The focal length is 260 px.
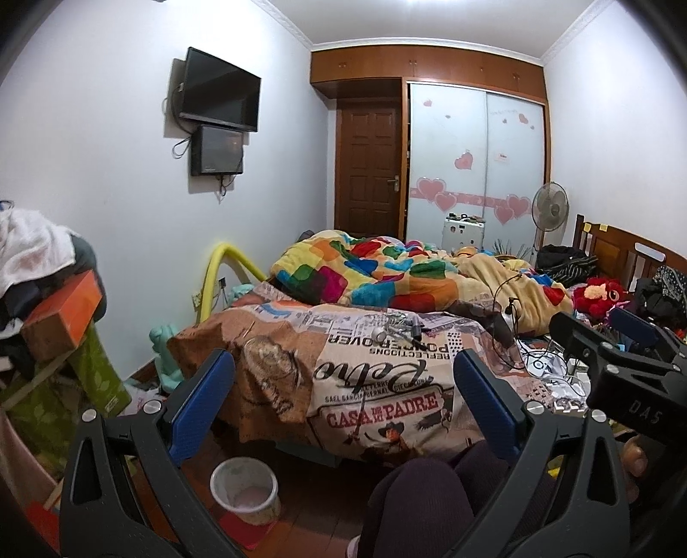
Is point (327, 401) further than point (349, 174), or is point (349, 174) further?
point (349, 174)

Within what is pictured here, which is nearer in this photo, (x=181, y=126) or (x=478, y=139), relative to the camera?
(x=181, y=126)

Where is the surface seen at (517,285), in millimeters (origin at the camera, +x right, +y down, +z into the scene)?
(711, 35, 913)

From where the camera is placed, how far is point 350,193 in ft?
10.588

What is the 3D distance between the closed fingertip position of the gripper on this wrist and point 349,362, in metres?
0.509

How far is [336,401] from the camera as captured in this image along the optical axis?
546mm

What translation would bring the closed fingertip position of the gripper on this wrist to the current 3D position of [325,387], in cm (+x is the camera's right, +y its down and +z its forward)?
(-4.2, 21.7, 43.6)

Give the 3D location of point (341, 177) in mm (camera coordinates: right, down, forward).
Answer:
(-32, -1270, 3183)

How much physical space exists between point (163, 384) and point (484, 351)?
3.920ft

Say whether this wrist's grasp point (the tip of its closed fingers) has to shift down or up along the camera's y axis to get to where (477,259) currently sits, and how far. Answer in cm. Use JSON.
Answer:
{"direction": "up", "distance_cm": 11.7}

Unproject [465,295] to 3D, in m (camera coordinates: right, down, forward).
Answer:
(0.444, 0.069, 0.895)

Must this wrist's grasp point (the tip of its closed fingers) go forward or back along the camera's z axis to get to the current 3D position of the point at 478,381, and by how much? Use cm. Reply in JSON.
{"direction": "back", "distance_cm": 3.1}

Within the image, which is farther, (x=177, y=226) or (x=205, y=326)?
(x=177, y=226)

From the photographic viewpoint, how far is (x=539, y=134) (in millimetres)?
1836

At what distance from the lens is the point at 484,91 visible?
1.858m

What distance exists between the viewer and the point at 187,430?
0.248ft

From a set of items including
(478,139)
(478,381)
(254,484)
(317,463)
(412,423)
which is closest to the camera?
(478,381)

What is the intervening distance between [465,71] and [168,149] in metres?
2.640

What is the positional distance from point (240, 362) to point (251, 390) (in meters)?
0.071

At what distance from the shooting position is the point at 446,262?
104.1cm

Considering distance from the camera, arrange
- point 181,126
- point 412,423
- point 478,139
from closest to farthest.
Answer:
1. point 412,423
2. point 181,126
3. point 478,139

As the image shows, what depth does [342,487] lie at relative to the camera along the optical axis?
0.658m

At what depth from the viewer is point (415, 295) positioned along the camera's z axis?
0.938 m

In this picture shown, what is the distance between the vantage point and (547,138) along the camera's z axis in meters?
1.797

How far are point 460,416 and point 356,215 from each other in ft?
9.877

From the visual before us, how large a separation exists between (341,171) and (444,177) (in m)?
1.370

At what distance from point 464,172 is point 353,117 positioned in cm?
159.0
